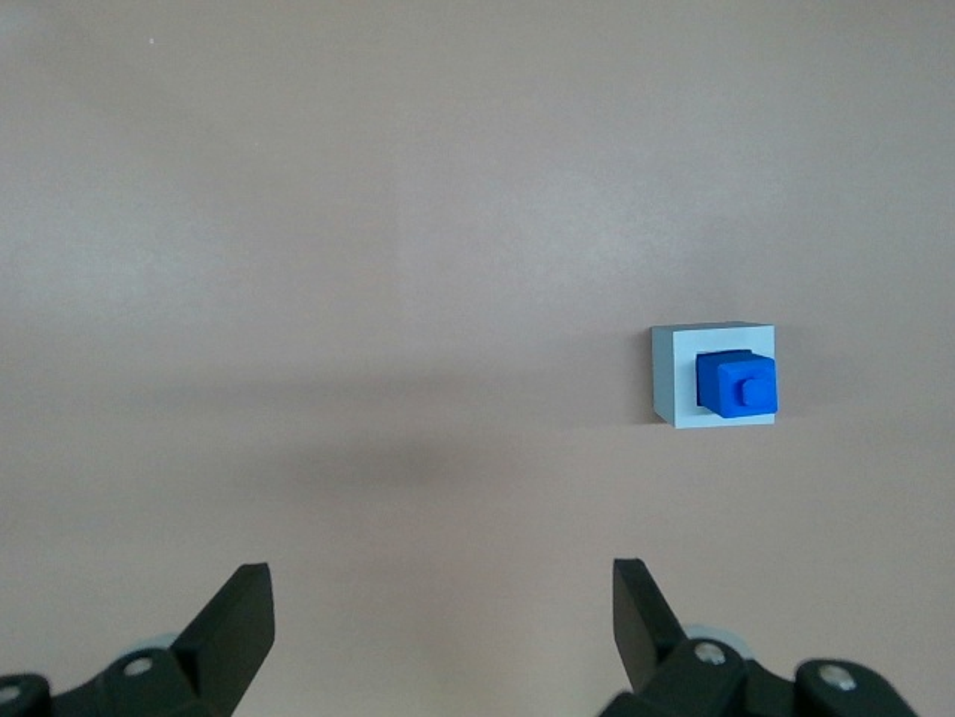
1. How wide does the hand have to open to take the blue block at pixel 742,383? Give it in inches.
2.5 inches.
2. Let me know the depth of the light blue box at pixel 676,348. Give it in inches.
20.5 inches.
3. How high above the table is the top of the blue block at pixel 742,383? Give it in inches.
5.5 inches.
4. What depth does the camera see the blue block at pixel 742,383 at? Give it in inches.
18.5 inches.
